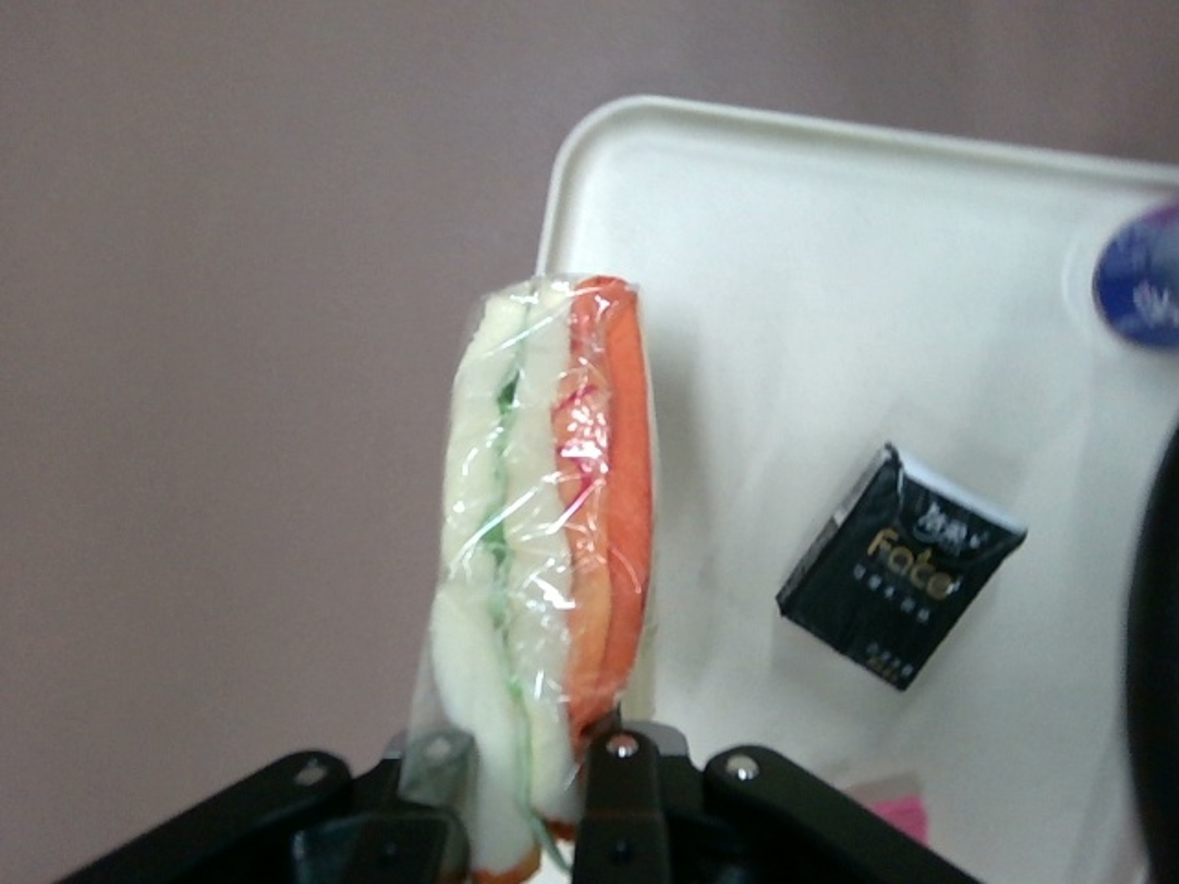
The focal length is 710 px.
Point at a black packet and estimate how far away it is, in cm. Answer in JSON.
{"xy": [899, 562], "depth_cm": 24.0}
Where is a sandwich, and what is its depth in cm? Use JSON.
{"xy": [542, 569], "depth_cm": 12.7}
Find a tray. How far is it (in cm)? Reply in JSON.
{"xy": [737, 367], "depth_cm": 27.3}
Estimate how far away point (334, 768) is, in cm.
10.6
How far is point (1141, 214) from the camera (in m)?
0.24
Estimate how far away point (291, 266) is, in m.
0.30
